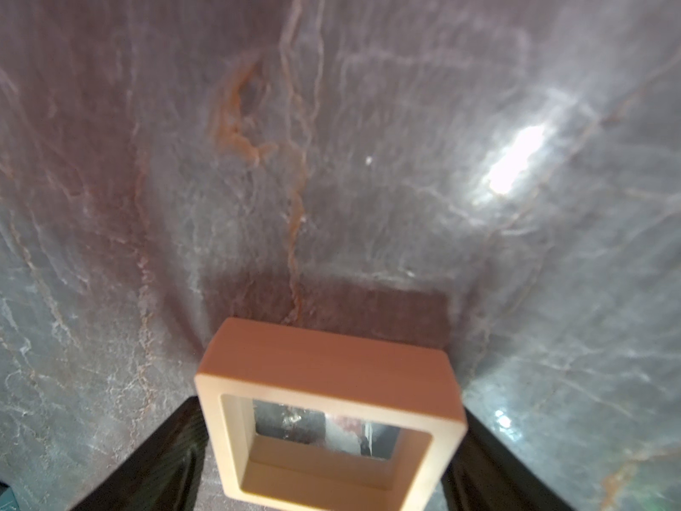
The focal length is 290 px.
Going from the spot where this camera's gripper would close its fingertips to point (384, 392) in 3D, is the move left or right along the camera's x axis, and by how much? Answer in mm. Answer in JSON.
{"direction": "right", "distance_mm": 19}

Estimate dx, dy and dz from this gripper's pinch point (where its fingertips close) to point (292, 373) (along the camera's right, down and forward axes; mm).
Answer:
(-4, -21, -23)

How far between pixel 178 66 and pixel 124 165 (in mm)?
28

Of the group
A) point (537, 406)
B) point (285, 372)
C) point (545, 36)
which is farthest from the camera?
point (537, 406)

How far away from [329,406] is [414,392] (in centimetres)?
2.1

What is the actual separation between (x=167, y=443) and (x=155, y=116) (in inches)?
2.93

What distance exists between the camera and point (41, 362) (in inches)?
4.42

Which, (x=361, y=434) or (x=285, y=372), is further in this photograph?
(x=361, y=434)

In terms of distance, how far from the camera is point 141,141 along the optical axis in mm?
63

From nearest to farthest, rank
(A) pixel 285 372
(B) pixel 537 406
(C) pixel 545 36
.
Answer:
1. (C) pixel 545 36
2. (A) pixel 285 372
3. (B) pixel 537 406

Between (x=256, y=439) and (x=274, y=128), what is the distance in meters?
0.106

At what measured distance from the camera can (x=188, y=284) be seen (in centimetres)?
8.4

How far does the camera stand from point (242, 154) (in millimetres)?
63

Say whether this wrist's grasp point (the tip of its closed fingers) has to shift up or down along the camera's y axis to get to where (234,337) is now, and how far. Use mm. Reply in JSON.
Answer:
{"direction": "up", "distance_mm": 28}

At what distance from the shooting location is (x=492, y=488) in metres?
0.070

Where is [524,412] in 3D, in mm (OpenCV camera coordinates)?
(57, 46, 97)

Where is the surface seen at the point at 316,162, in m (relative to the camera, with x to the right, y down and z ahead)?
(-0.006, -0.019, 0.063)

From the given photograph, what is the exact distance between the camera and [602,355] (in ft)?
0.272

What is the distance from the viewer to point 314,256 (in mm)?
75

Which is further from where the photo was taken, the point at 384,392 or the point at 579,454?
the point at 579,454

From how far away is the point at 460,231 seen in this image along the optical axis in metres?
0.069

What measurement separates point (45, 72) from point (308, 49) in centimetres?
6.0

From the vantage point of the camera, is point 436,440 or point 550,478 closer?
point 436,440

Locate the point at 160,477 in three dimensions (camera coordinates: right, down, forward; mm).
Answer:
(-44, 50, 66)

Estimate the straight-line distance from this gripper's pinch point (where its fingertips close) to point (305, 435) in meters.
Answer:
0.024

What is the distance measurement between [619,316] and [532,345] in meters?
0.019

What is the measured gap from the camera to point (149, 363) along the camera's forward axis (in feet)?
0.344
